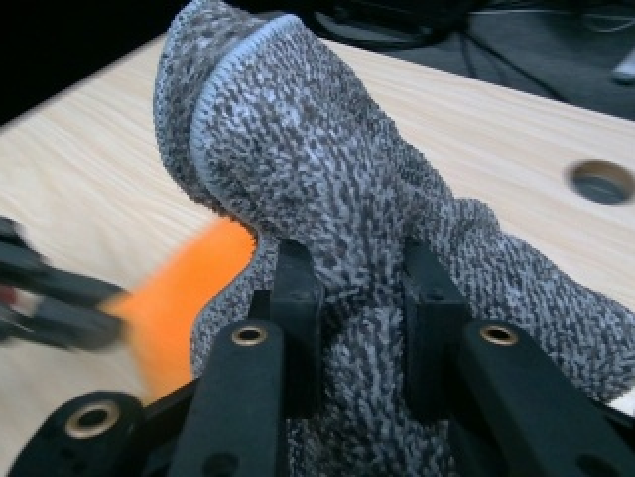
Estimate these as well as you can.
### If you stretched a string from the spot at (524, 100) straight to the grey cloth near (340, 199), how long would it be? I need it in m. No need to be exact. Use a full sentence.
The distance from the spot at (524, 100) to the grey cloth near (340, 199) is 0.40 metres.

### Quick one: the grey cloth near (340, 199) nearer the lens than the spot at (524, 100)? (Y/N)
Y

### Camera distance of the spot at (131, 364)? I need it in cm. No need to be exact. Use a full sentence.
Measured from the camera, the spot at (131, 364) is 28 centimetres away.

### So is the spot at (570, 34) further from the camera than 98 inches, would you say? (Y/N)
N

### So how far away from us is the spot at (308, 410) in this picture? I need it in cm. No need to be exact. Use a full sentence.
In this image, the depth of the spot at (308, 410) is roughly 8 centimetres.

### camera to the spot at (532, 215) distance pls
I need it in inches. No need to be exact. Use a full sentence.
The camera is separated from the spot at (532, 215) by 13 inches.

